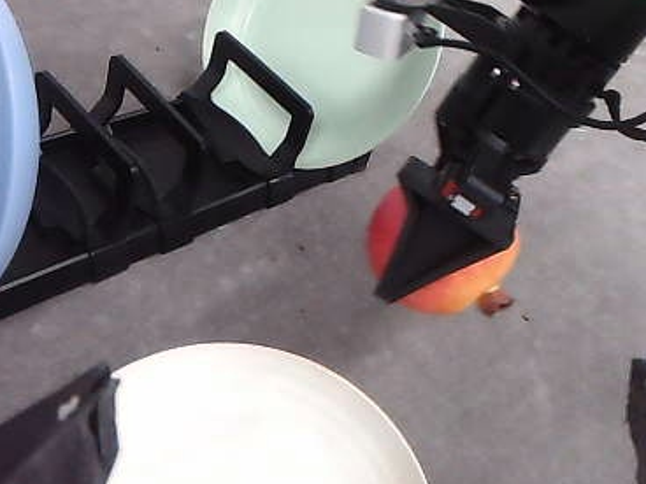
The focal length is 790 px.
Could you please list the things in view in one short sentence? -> There are blue, green and white plates, a black rack, a red and orange fruit, and black robot gripper parts on a grey surface.
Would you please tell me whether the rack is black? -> Yes, it is black.
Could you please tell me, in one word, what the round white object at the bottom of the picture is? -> Plate
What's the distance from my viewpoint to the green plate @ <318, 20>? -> It's about 607 millimetres away.
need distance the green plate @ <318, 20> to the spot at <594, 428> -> It comes to 355 millimetres.
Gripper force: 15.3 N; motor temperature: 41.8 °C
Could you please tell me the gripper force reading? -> The gripper force is 15.3 N.
